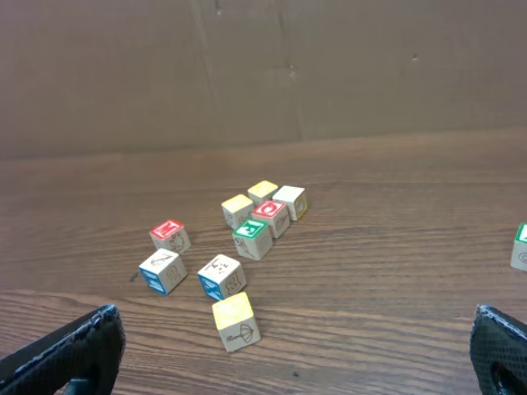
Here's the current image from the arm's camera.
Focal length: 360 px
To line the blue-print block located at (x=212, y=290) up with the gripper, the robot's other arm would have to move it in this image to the right.
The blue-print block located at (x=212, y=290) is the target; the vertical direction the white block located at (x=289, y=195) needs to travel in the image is down.
